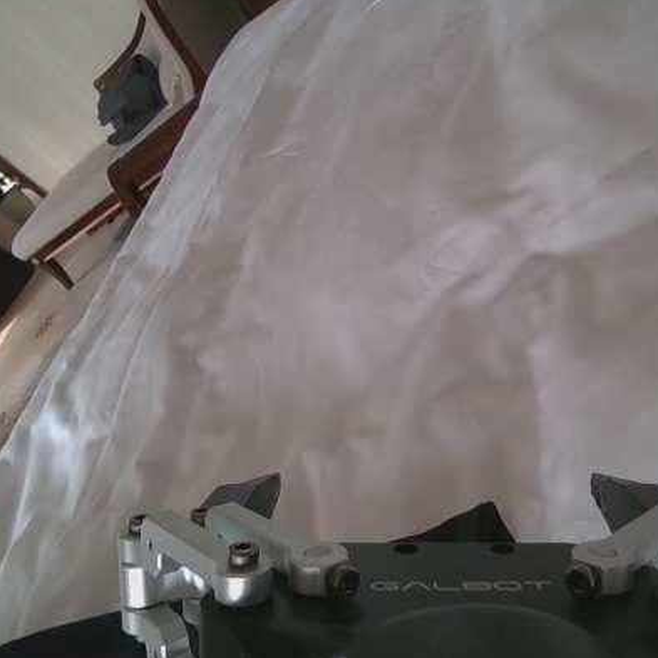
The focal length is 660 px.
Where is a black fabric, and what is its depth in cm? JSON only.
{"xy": [129, 101], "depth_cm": 312.0}
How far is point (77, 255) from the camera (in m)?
4.065
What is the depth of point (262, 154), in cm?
77.8
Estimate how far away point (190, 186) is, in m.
0.907
